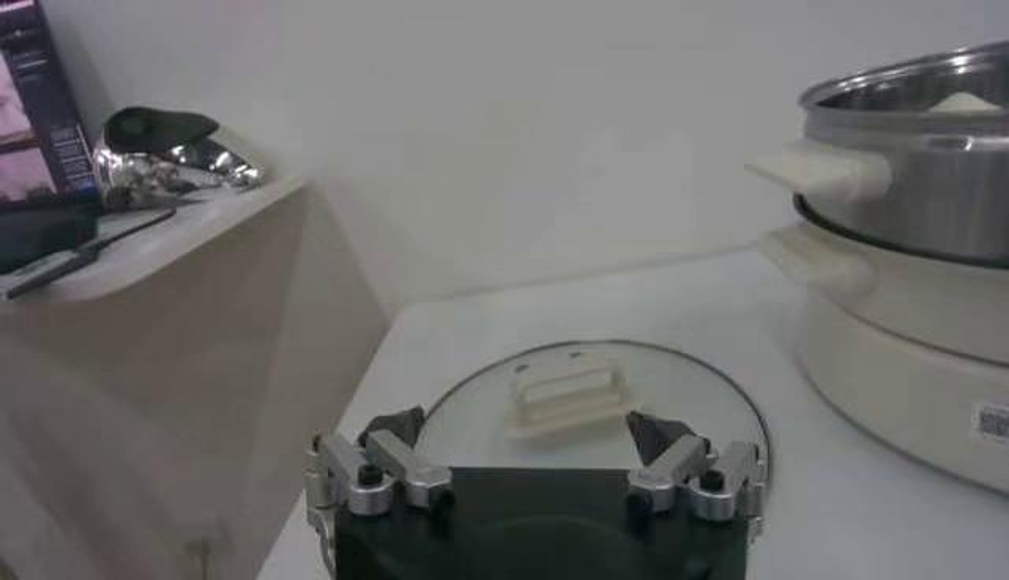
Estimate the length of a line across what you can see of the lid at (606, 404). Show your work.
Physical size ≈ 27.2 cm
Endpoints: (439, 402), (755, 407)
Size in the image = sqrt((755 - 439)^2 + (407 - 402)^2) = 316 px
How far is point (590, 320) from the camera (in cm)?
58.1
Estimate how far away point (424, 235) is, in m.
0.693
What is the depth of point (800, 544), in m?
0.302
